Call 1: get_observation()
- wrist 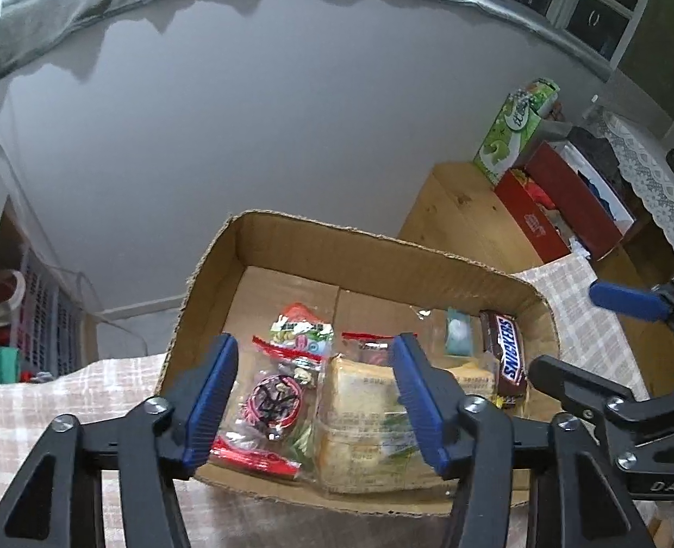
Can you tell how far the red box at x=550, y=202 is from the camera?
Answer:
That's 70.1 cm.
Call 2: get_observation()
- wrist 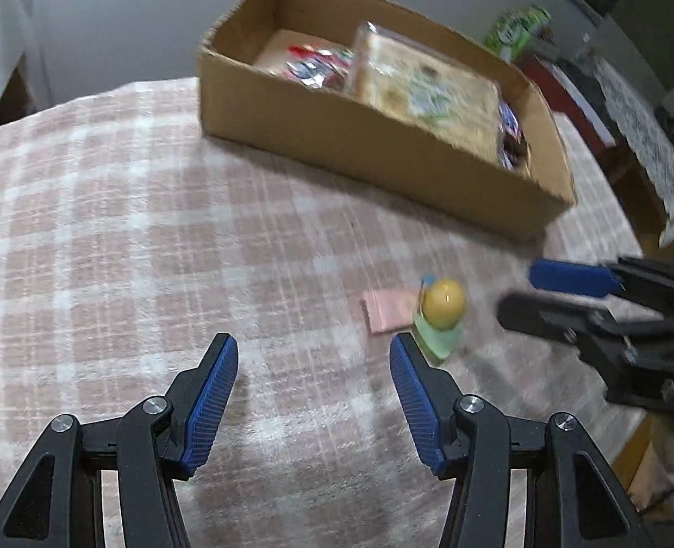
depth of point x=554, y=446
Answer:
That's 6.1 cm.
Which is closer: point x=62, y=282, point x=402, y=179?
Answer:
Point x=62, y=282 is closer to the camera.
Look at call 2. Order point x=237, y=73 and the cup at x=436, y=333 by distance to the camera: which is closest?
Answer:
Pretty sure it's point x=237, y=73.
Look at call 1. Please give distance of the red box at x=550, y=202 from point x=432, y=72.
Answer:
It's about 43.8 cm.
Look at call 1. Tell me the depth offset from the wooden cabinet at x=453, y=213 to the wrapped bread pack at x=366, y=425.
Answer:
I'd say -62.1 cm.
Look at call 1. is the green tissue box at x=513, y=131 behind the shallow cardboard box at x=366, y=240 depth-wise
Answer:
yes
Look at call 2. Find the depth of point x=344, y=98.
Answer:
It's about 14.4 cm away.
